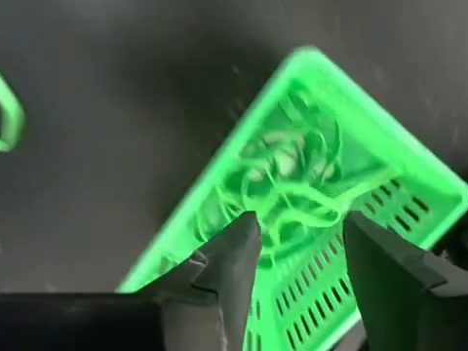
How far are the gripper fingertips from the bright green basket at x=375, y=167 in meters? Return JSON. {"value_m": 0.096}
